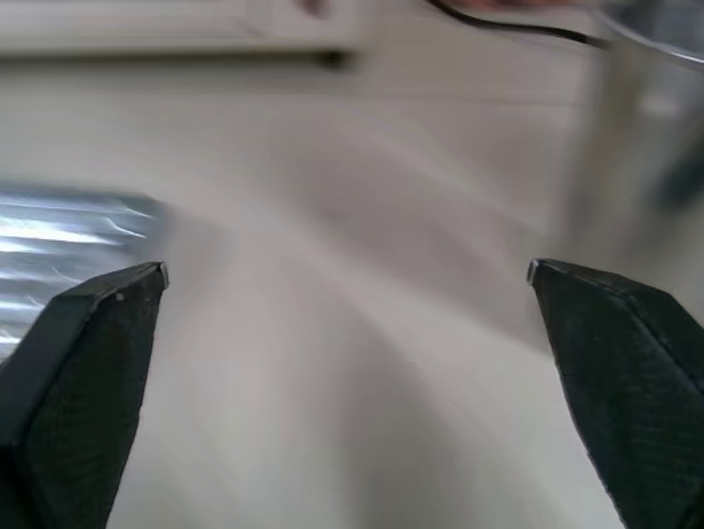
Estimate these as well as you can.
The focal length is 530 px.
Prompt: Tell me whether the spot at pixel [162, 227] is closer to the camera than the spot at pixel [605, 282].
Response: no

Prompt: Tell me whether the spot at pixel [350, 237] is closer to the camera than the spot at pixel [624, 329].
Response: no

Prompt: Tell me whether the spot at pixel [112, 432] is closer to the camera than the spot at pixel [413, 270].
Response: yes

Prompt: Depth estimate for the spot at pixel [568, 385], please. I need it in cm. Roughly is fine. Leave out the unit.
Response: 9

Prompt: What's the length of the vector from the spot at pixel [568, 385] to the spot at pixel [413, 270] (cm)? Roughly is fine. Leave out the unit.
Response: 9

